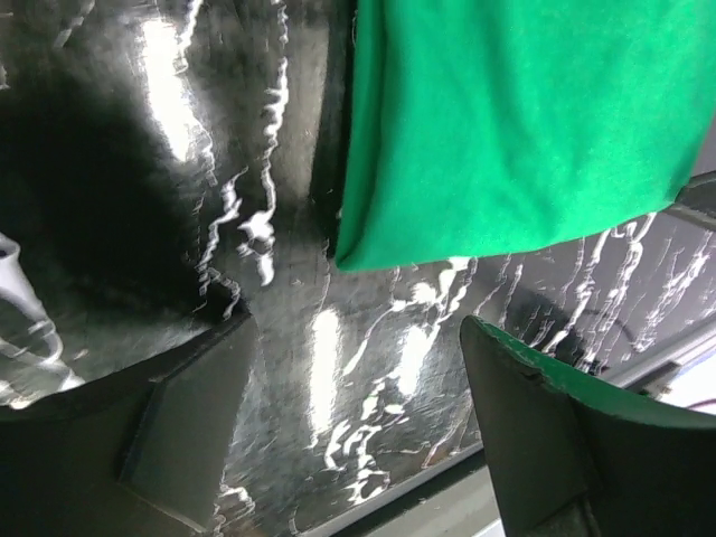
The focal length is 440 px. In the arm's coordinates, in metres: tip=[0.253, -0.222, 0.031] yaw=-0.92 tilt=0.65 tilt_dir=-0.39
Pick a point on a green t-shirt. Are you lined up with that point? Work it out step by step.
Green t-shirt: at (515, 123)
Going straight down, the gripper lands at: (321, 296)
Error right in the picture ≈ 0.061 m
Error up in the picture ≈ 0.062 m
Picture right, in the arm's axes = (cos(yaw), sin(yaw)) = (cos(-0.92), sin(-0.92)) = (0.606, -0.796)
Picture up, in the arm's axes = (-sin(yaw), cos(yaw)) = (0.796, 0.606)
Move = error right · picture right + error up · picture up = 0.061 · (0.606, -0.796) + 0.062 · (0.796, 0.606) = (0.086, -0.011) m
Goal = tip + move = (0.253, -0.222) + (0.086, -0.011) = (0.339, -0.233) m
Distance to move = √(0.086² + (-0.011)²) = 0.087 m
Lined up (within 0.02 m)? 0.087 ≥ 0.02, so no
